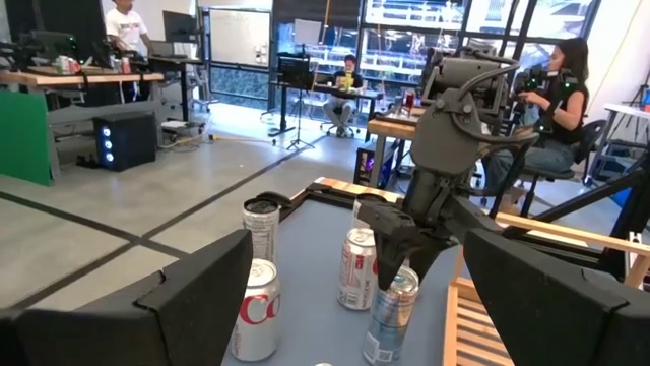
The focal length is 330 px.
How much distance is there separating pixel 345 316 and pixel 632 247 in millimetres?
443

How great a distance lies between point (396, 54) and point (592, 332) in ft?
12.646

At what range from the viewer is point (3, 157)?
247.4 centimetres

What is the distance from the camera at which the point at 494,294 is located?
90mm

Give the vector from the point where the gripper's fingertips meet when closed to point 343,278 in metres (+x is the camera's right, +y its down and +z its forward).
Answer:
(0.014, 0.124, 0.409)

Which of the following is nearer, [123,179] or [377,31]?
[123,179]

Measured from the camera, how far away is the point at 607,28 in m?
2.792

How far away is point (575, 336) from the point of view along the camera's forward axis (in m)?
0.064

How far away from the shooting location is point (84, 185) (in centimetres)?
259.8

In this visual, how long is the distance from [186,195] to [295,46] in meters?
2.172

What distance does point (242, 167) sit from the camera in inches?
127.47

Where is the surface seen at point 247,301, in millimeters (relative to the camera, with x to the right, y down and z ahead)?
(-96, 136, 391)

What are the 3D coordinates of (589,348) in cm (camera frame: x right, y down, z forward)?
(4.9, 3.0, 6.1)

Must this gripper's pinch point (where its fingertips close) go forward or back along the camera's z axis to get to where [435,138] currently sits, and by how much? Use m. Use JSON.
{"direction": "forward", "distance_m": 0.236}

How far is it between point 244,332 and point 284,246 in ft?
0.955

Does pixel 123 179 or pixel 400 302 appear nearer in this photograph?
pixel 400 302

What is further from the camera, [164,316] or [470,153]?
[470,153]

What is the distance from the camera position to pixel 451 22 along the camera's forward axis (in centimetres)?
331.9

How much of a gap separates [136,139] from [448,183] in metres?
3.144

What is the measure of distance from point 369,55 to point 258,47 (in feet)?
4.156

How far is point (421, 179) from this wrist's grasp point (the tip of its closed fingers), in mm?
278

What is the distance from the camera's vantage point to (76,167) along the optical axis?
2891 mm

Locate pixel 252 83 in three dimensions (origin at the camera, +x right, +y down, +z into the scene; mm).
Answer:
(-925, -1255, 4000)

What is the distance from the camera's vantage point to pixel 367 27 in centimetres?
357.5

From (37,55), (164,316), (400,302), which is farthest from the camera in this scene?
(37,55)

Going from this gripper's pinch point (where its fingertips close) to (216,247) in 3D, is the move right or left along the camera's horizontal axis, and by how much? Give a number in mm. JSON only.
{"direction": "left", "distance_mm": 40}

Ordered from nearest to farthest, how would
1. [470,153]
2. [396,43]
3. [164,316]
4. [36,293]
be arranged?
[164,316] → [470,153] → [36,293] → [396,43]
